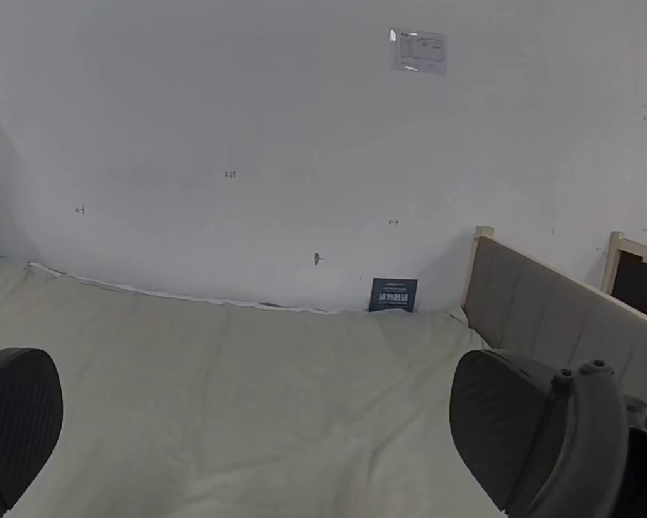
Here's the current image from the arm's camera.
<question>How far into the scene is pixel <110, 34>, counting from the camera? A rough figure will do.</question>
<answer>Around 104 cm.</answer>
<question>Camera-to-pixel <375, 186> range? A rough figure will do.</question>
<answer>Around 127 cm.</answer>
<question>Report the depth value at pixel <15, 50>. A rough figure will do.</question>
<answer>Around 100 cm.</answer>
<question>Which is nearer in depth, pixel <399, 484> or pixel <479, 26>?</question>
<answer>Pixel <399, 484>.</answer>
